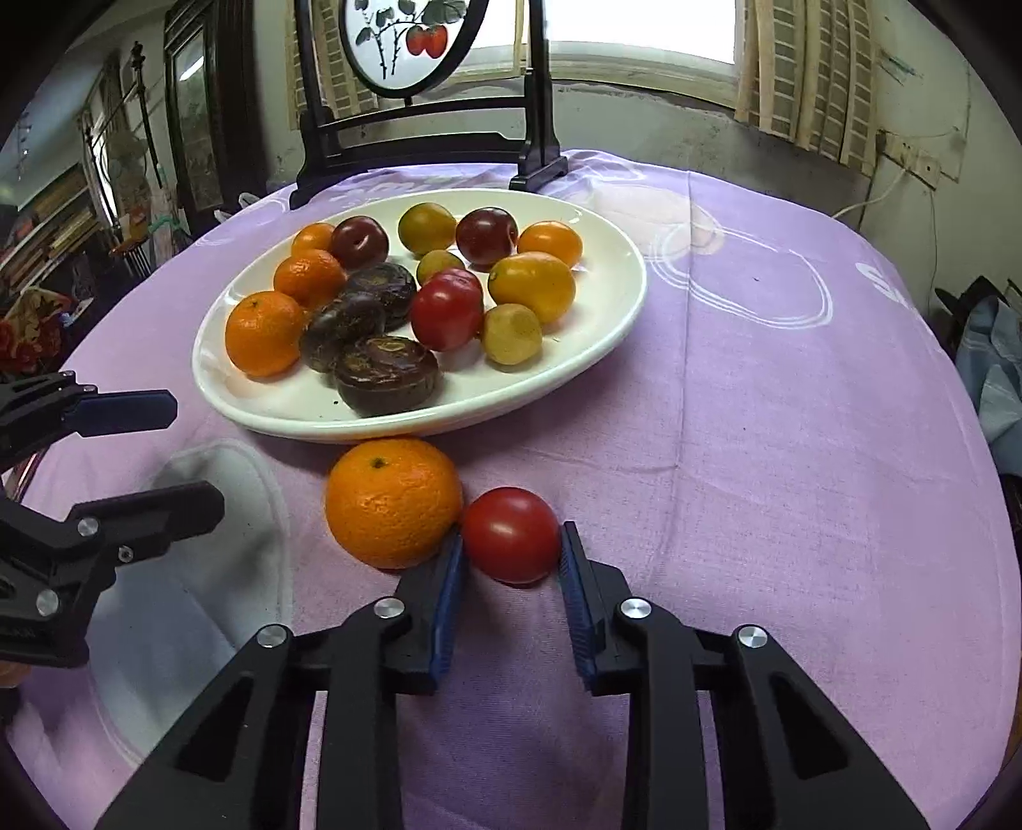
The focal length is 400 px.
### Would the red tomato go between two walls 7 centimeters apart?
yes

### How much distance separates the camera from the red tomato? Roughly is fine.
The camera is 11 centimeters from the red tomato.

